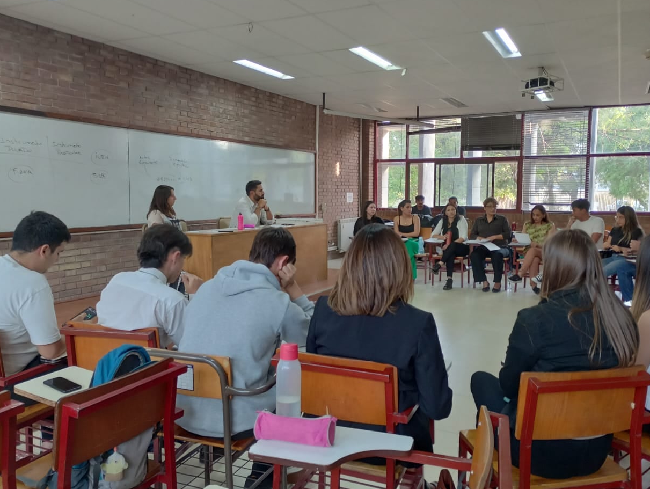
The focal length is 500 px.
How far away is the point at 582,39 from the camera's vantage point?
5.25 meters

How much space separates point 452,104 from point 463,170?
168 centimetres

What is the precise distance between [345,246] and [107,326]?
333 inches

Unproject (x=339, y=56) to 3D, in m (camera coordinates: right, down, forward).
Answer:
(0.18, -2.28, 6.04)

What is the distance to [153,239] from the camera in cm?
236

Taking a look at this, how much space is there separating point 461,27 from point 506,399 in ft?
13.4

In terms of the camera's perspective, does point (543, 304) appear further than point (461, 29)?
No

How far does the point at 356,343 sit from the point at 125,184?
5086 mm

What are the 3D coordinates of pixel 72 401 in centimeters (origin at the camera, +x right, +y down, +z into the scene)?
(-61, 38, 122)

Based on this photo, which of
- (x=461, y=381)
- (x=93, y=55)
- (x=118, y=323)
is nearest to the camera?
(x=118, y=323)

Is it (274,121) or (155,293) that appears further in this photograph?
(274,121)

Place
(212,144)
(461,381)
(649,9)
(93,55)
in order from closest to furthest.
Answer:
(461,381) < (649,9) < (93,55) < (212,144)

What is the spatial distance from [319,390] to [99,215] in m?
4.94

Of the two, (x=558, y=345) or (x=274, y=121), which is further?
(x=274, y=121)

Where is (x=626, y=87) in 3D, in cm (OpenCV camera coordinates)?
(450, -235, 737)

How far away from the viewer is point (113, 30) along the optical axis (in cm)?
518

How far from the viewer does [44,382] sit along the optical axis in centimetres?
165

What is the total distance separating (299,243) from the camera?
5880mm

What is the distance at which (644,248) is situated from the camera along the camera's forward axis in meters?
2.06

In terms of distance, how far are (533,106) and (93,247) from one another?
24.9 feet

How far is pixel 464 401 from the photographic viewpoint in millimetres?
3253

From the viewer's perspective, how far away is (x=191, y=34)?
5.31 metres

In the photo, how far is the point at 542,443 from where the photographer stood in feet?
5.35
